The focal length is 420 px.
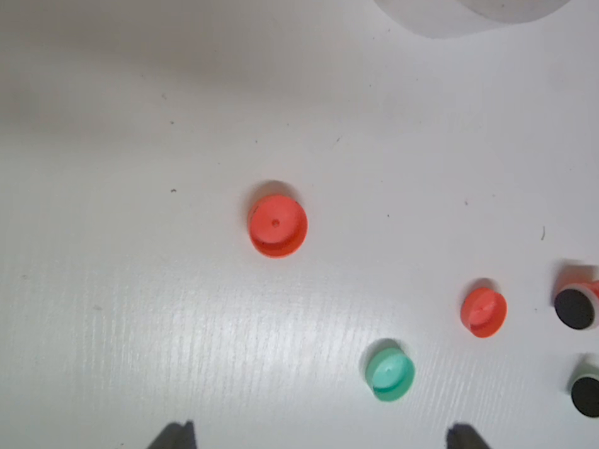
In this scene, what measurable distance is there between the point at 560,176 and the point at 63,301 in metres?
0.258

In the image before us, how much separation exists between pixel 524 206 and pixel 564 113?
5.3cm

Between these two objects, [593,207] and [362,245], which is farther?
[593,207]

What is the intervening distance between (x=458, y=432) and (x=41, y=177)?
0.522ft

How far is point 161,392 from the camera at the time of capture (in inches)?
7.71

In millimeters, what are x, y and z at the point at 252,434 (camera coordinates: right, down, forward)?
(-23, 97, 215)

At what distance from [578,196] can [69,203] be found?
26.6cm

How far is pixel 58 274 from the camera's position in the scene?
0.563 feet

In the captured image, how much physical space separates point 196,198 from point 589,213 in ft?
0.756

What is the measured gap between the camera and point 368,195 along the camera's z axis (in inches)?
7.95

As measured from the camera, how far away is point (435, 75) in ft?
0.647

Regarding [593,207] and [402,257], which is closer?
[402,257]

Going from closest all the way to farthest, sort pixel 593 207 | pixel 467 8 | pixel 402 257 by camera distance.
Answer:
pixel 467 8 < pixel 402 257 < pixel 593 207

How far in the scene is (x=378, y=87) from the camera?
191 mm

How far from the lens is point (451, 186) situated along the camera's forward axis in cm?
21.5

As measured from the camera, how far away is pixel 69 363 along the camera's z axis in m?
0.181

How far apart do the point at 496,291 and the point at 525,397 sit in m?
0.082

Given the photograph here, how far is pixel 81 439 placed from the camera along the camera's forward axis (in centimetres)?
19.0

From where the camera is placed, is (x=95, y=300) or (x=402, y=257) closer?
(x=95, y=300)

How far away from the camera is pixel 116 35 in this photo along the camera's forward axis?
0.157 metres

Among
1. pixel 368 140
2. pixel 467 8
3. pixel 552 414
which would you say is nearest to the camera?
pixel 467 8

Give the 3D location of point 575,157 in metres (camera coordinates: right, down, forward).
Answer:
(0.160, -0.036, 0.235)

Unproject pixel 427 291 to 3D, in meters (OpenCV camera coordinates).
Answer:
(0.070, 0.033, 0.226)
